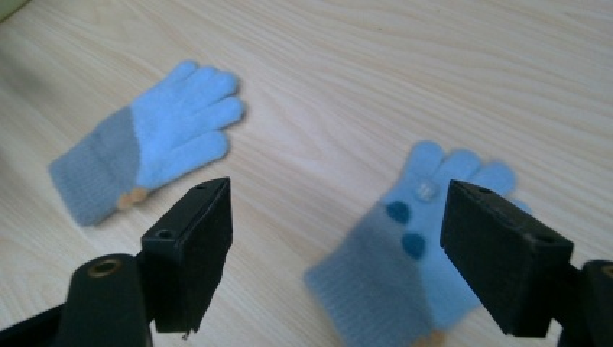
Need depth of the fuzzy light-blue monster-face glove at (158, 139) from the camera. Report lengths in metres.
Around 0.212 metres.

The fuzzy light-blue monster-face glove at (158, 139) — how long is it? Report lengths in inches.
About 5.3 inches.

